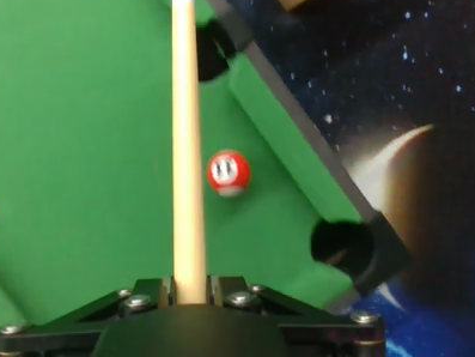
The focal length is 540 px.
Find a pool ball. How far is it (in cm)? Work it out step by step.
Location: (229, 173)
Edge pixels: (212, 157), (244, 189)
Size in the image = sqrt((244 - 212)^2 + (189 - 157)^2) = 45 px
Physical size ≈ 2.7 cm
Depth = focal length * physical size / size in the image = 540 * 2.7 / 45 = 32.4 cm
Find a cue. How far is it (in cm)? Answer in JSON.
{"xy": [189, 253], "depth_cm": 16.3}
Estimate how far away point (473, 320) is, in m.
0.393
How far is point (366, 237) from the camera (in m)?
0.315
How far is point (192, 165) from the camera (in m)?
0.177
